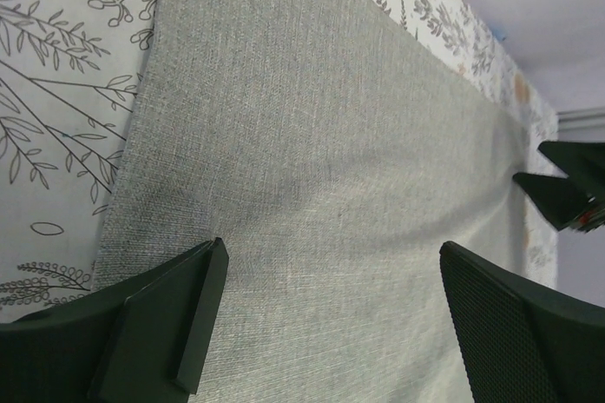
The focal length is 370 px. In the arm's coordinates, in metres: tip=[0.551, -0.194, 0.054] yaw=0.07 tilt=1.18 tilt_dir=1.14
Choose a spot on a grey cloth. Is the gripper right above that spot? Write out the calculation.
Grey cloth: pixel (321, 151)
Where the gripper would land: (267, 242)
Offset right in the picture ≈ 0.034 m
Offset up in the picture ≈ 0.048 m
Picture right, in the arm's axes = (cos(yaw), sin(yaw)) = (cos(0.07), sin(0.07)) = (0.998, 0.070)
Picture up, in the arm's axes = (-sin(yaw), cos(yaw)) = (-0.070, 0.998)
Move = offset right × picture right + offset up × picture up = 0.034 × (0.998, 0.070) + 0.048 × (-0.070, 0.998) = (0.031, 0.050) m
Goal = tip + move = (0.551, -0.194) + (0.031, 0.050) = (0.582, -0.144) m
Length of the move = √(0.031² + 0.050²) = 0.059 m
Lined up (within 0.02 m)? 0.059 ≥ 0.02, so no
